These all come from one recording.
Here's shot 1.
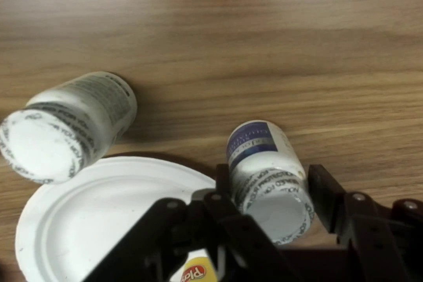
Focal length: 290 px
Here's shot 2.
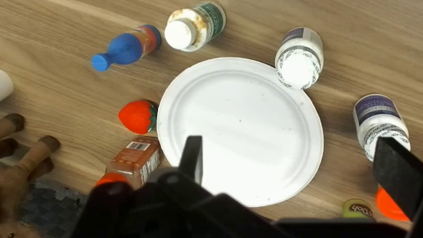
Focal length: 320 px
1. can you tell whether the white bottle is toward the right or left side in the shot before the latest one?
Left.
